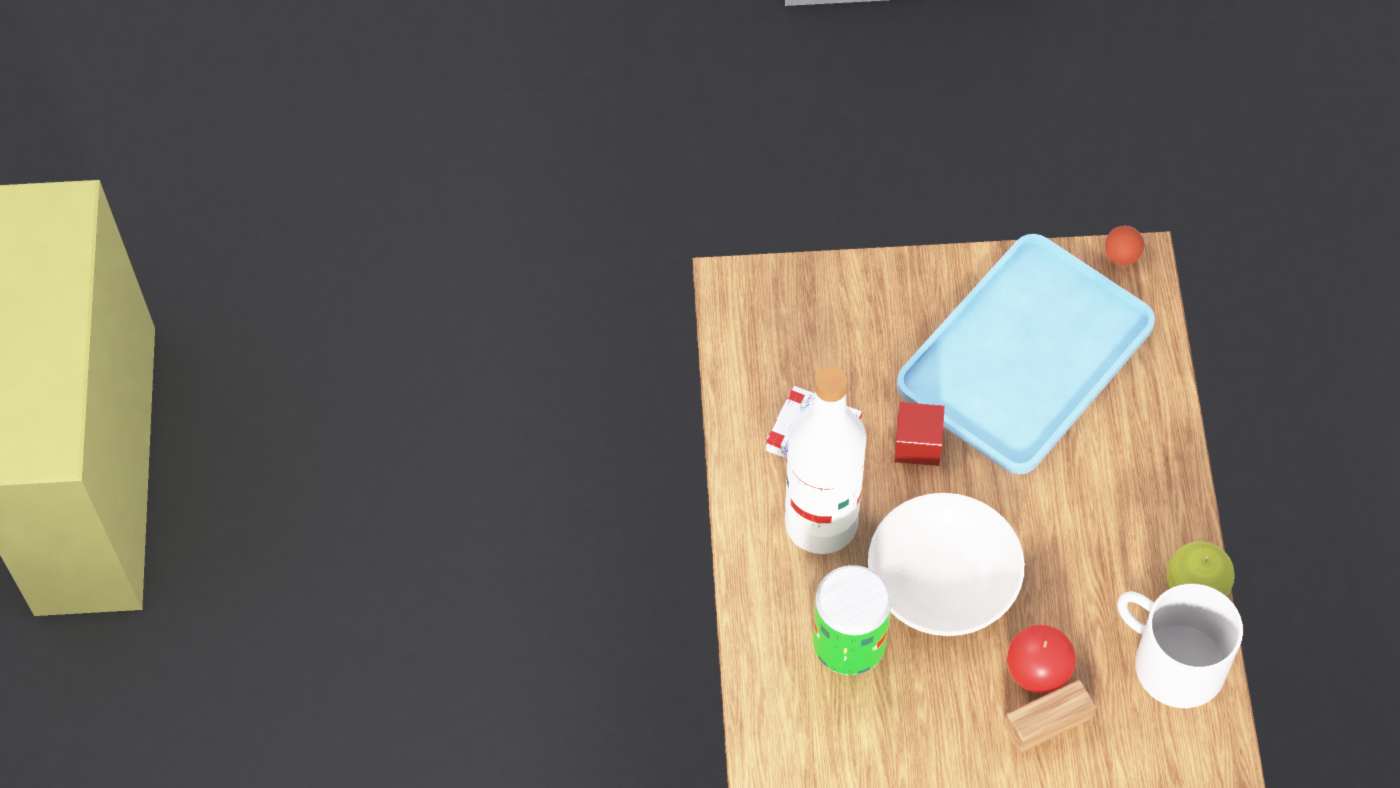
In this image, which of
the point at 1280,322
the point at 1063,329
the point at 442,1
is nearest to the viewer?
the point at 1063,329

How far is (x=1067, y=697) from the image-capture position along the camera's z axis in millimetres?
2630

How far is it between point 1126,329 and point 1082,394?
0.10 meters

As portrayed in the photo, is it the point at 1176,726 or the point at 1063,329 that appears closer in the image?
the point at 1176,726

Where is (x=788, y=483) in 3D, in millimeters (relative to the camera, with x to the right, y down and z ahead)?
(89, 90, 2667)

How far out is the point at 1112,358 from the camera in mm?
2852

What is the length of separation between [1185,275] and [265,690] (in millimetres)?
1487

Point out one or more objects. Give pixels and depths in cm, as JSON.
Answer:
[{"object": "ball", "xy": [1124, 245], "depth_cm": 287.7}, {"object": "mug", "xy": [1184, 643], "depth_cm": 269.1}]

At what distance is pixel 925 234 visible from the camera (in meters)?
4.04

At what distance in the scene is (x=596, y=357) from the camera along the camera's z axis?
393.7 cm

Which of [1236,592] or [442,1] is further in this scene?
[442,1]

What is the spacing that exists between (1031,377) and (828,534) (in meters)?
0.31

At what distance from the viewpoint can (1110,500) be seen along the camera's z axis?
2.77m

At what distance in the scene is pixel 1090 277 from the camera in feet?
9.51

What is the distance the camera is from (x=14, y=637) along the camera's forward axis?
12.234ft

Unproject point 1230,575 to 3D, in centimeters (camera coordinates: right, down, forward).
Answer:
(53.3, 18.2, 267.6)

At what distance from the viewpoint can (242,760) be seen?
3.64m

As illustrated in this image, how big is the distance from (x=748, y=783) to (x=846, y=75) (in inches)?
70.65
